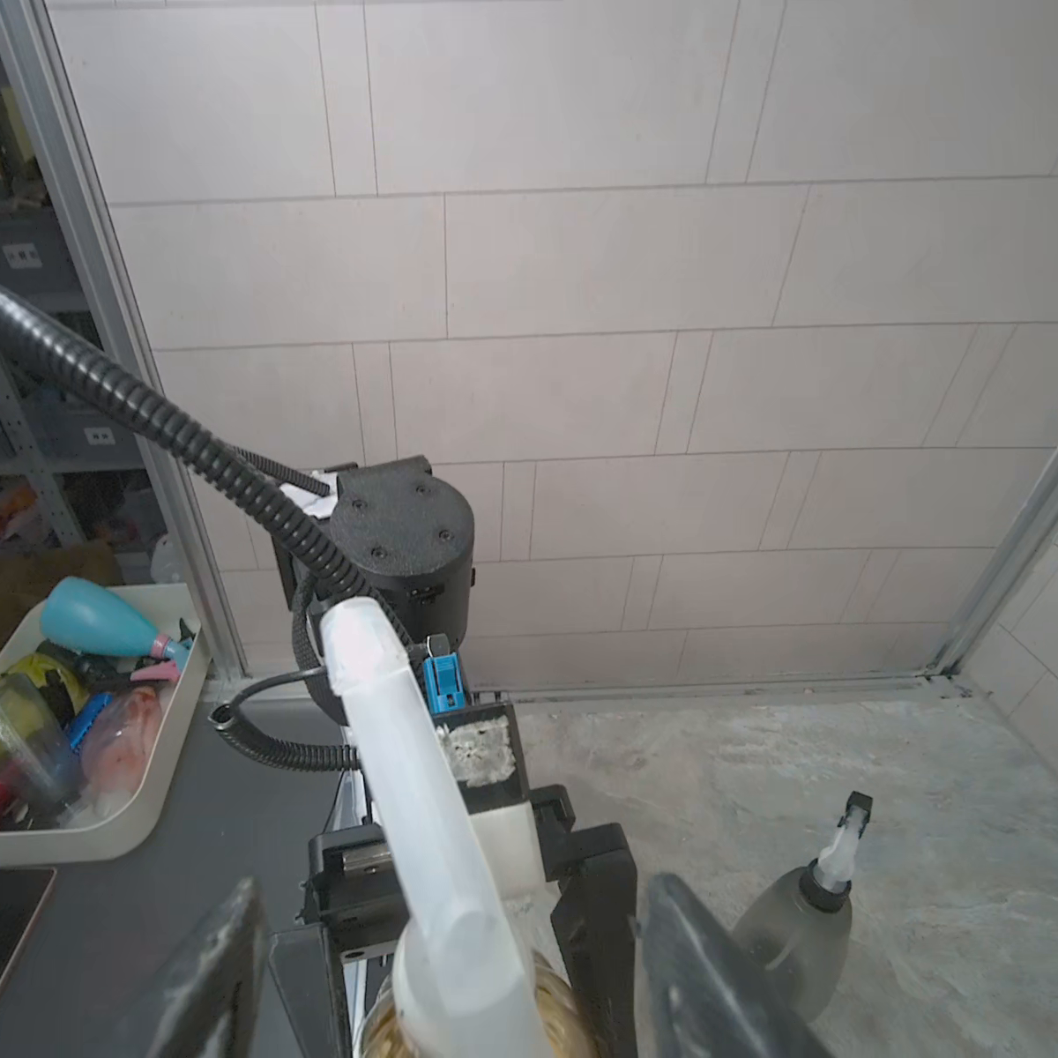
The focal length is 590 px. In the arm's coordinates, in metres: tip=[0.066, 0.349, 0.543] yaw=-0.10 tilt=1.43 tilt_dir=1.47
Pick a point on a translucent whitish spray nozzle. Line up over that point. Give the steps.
Translucent whitish spray nozzle: at (437, 871)
Where the gripper would land: (456, 900)
Offset right in the picture ≈ -0.002 m
Offset up in the picture ≈ 0.004 m
Picture right, in the arm's axes = (cos(yaw), sin(yaw)) = (cos(-0.10), sin(-0.10)) = (0.995, -0.100)
Picture up, in the arm's axes = (-sin(yaw), cos(yaw)) = (0.100, 0.995)
Move = offset right × picture right + offset up × picture up = -0.002 × (0.995, -0.100) + 0.004 × (0.100, 0.995) = (-0.002, 0.004) m
Goal = tip + move = (0.066, 0.349) + (-0.002, 0.004) = (0.064, 0.353) m
Length of the move = √((-0.002)² + 0.004²) = 0.004 m
Lined up already (within 0.02 m)? 0.004 < 0.02, so yes
